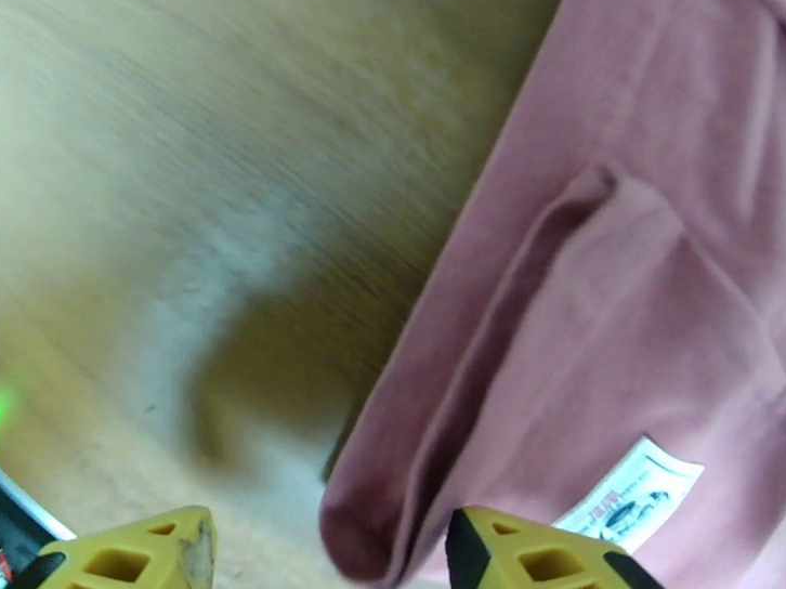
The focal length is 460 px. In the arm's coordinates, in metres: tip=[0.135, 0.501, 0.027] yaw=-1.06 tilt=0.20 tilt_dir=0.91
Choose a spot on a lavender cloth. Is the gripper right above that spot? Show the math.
Lavender cloth: at (604, 306)
Going straight down, the gripper lands at: (354, 490)
Offset right in the picture: about 0.051 m
Offset up in the picture: about 0.046 m
Picture right, in the arm's axes = (cos(yaw), sin(yaw)) = (cos(-1.06), sin(-1.06)) = (0.489, -0.872)
Picture up, in the arm's axes = (-sin(yaw), cos(yaw)) = (0.872, 0.489)
Move = offset right * picture right + offset up * picture up = 0.051 * (0.489, -0.872) + 0.046 * (0.872, 0.489) = (0.065, -0.022) m
Goal = tip + move = (0.135, 0.501) + (0.065, -0.022) = (0.200, 0.479) m
Length of the move = sqrt(0.065^2 + (-0.022)^2) = 0.069 m
Lined up (within 0.02 m)? 0.069 >= 0.02, so no
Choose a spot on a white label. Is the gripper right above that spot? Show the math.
White label: at (649, 482)
Going straight down, the gripper lands at: (354, 490)
Offset right in the picture: about 0.081 m
Offset up in the picture: about -0.004 m
Picture right, in the arm's axes = (cos(yaw), sin(yaw)) = (cos(-1.06), sin(-1.06)) = (0.489, -0.872)
Picture up, in the arm's axes = (-sin(yaw), cos(yaw)) = (0.872, 0.489)
Move = offset right * picture right + offset up * picture up = 0.081 * (0.489, -0.872) + (-0.004) * (0.872, 0.489) = (0.036, -0.073) m
Goal = tip + move = (0.135, 0.501) + (0.036, -0.073) = (0.171, 0.428) m
Length of the move = sqrt(0.036^2 + (-0.073)^2) = 0.081 m
Lined up (within 0.02 m)? 0.081 >= 0.02, so no
